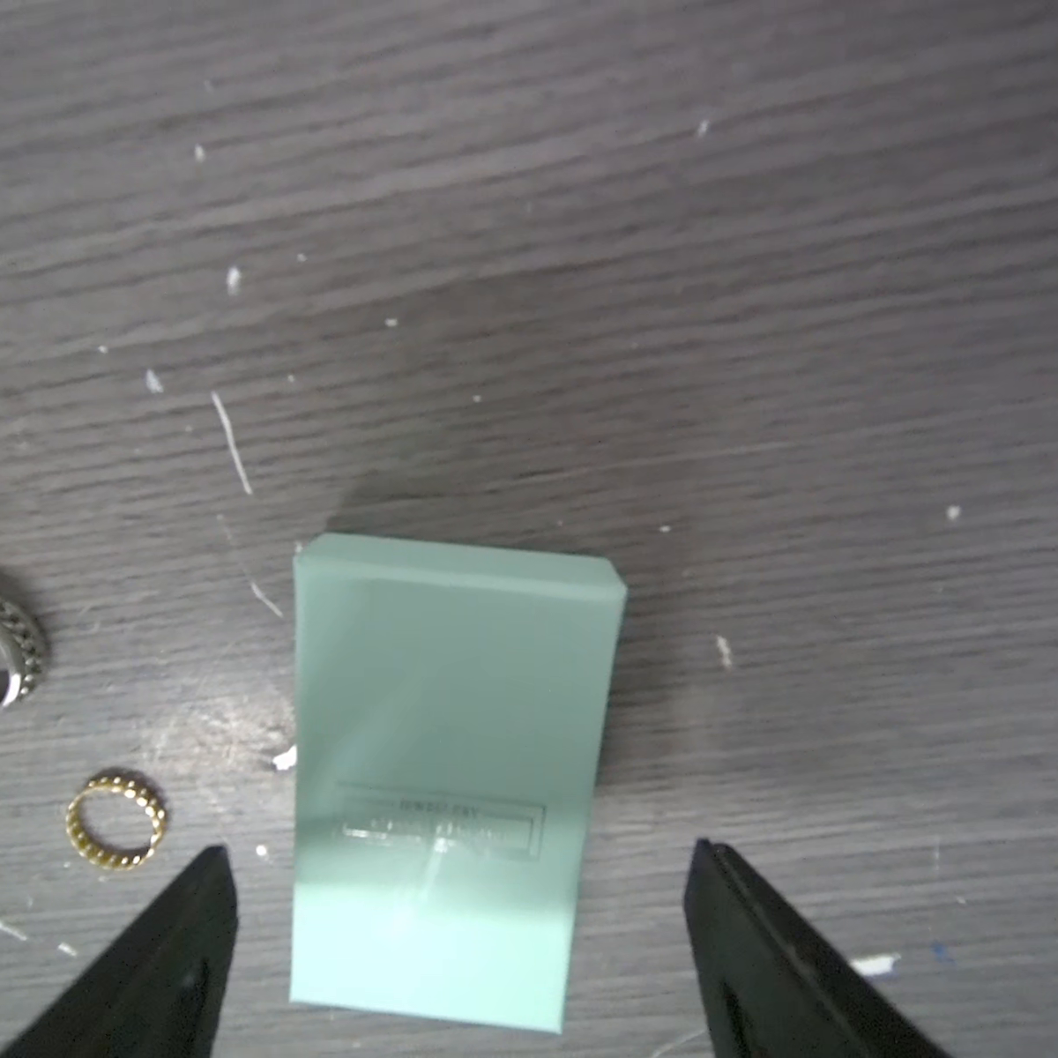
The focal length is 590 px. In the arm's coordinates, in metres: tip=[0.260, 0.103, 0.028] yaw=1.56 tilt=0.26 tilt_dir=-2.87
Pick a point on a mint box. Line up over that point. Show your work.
Mint box: at (448, 712)
Going straight down, the gripper lands at: (484, 861)
Error right in the picture ≈ -0.006 m
Error up in the picture ≈ 0.024 m
Picture right, in the arm's axes = (cos(yaw), sin(yaw)) = (cos(1.56), sin(1.56)) = (0.011, 1.000)
Picture up, in the arm's axes = (-sin(yaw), cos(yaw)) = (-1.000, 0.011)
Move = error right × picture right + error up × picture up = -0.006 × (0.011, 1.000) + 0.024 × (-1.000, 0.011) = (-0.024, -0.006) m
Target = tip + move = (0.260, 0.103) + (-0.024, -0.006) = (0.236, 0.097) m
Distance to move = √((-0.024)² + (-0.006)²) = 0.025 m
Already lined up (within 0.02 m)? 0.025 ≥ 0.02, so no
